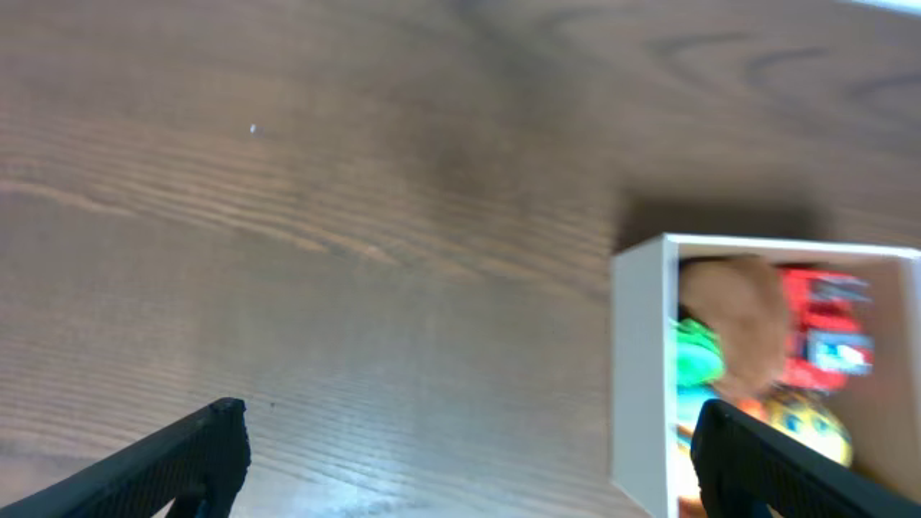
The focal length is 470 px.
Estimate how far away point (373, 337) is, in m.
0.38
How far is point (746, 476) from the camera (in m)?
0.08
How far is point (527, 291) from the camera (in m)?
0.40
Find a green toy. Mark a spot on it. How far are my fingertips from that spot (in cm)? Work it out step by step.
Where the fingertips would meet: at (459, 425), depth ≈ 9.5 cm
Green toy: at (701, 367), depth ≈ 32.1 cm
Ahead = object depth - fingertip depth = 32.1 - 9.5 = 22.6 cm
Right of the fingertips ≈ 16.5 cm
Down from the fingertips ≈ 4.1 cm
Distance = √(ahead² + right² + down²) = √(22.6² + 16.5² + 4.1²) = 28.3 cm
